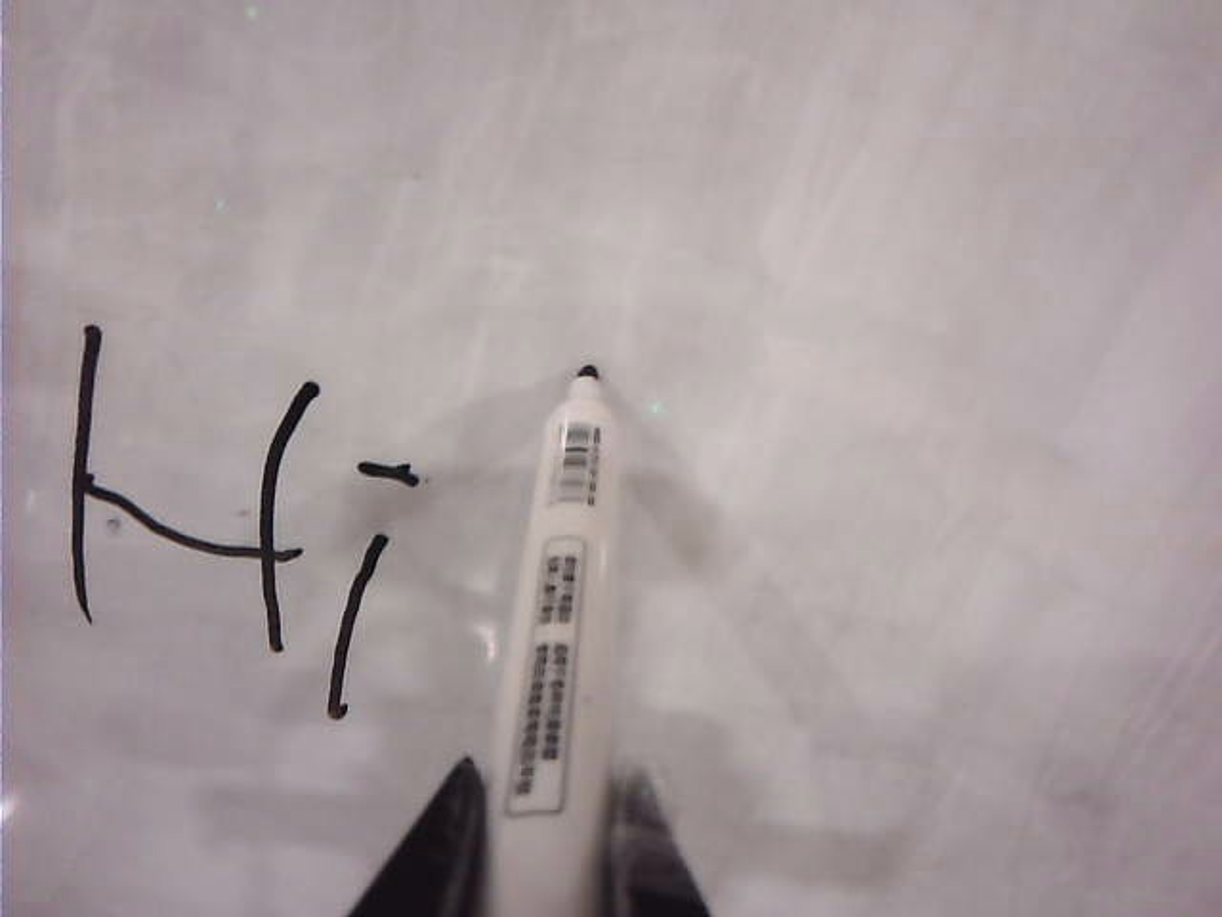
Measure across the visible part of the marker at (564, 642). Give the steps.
True size ≈ 1.4 cm
Opposite edges: (508, 638), (611, 646)
Size in pixels = √((611 − 508)² + (646 − 638)²) = 103 px
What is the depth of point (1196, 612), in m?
0.19
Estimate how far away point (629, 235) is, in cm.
17.2
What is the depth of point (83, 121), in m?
0.17
